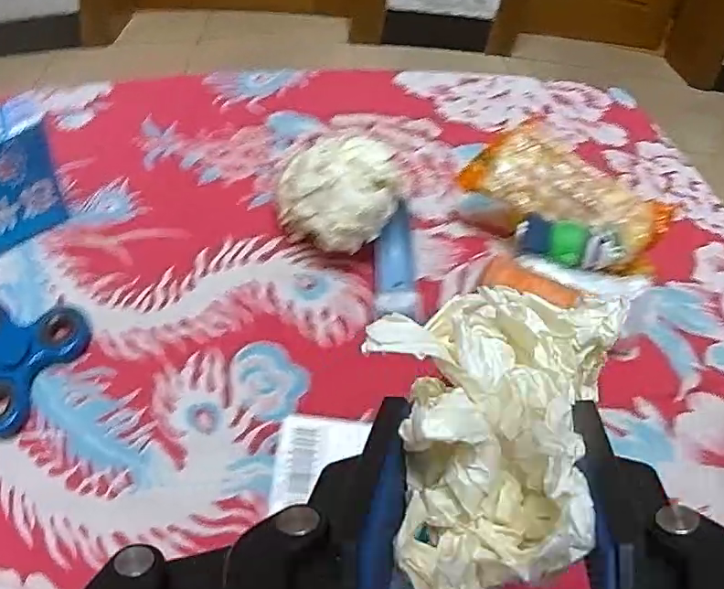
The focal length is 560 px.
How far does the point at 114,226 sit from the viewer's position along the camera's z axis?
28.5cm

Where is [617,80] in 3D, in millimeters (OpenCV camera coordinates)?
(873, -761, 1729)

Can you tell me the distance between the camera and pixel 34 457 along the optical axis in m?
0.20

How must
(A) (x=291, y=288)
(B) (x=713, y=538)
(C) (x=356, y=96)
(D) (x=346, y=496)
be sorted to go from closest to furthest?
(B) (x=713, y=538) → (D) (x=346, y=496) → (A) (x=291, y=288) → (C) (x=356, y=96)

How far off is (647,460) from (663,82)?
2076mm

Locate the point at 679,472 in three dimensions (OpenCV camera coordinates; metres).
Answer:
(0.135, 0.081, 0.209)

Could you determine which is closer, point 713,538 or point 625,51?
point 713,538

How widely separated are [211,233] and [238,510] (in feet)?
0.48

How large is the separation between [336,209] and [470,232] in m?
0.09

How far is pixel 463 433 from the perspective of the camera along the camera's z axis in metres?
0.10

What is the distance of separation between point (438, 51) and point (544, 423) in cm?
177.2

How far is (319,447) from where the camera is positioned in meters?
0.19

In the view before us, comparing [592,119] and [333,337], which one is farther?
[592,119]

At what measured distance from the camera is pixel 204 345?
24.2cm

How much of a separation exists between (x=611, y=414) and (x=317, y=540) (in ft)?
0.63

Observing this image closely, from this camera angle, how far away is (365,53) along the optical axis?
1.61 m

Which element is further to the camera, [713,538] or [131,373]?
[131,373]

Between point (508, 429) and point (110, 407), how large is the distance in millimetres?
178

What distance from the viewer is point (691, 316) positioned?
0.27 meters

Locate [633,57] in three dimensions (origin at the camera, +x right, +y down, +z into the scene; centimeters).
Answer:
(104.5, -96.0, 191.2)

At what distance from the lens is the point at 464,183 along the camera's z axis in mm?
283

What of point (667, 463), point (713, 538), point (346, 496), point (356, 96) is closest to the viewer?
point (713, 538)

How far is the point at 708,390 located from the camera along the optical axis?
238mm
